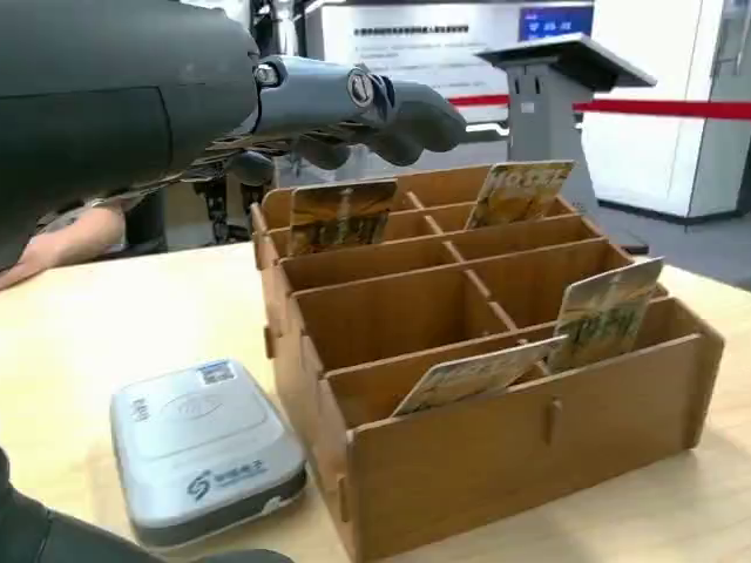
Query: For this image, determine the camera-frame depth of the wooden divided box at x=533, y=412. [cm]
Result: approximately 21.9 centimetres
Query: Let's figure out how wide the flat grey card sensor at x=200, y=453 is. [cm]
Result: approximately 8.2 centimetres
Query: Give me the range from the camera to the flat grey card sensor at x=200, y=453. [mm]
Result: approximately 248 millimetres
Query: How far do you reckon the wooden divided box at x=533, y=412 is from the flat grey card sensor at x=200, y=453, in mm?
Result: approximately 159 millimetres
